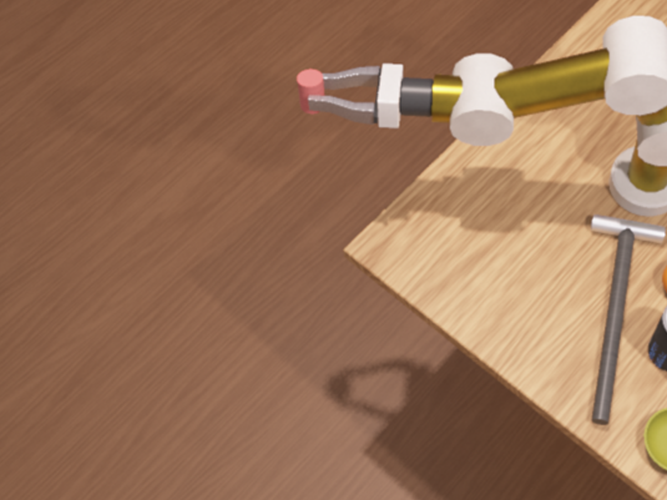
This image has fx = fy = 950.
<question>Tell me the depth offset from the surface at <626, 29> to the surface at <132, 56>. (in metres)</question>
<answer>1.41 m</answer>
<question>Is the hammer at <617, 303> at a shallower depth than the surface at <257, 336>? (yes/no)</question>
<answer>yes</answer>
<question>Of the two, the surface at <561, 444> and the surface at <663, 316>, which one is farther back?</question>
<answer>the surface at <561, 444></answer>
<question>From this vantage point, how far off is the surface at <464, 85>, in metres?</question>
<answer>1.30 m</answer>
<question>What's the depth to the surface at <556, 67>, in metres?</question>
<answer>1.25 m</answer>
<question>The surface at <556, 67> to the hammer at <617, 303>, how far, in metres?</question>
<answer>0.37 m</answer>
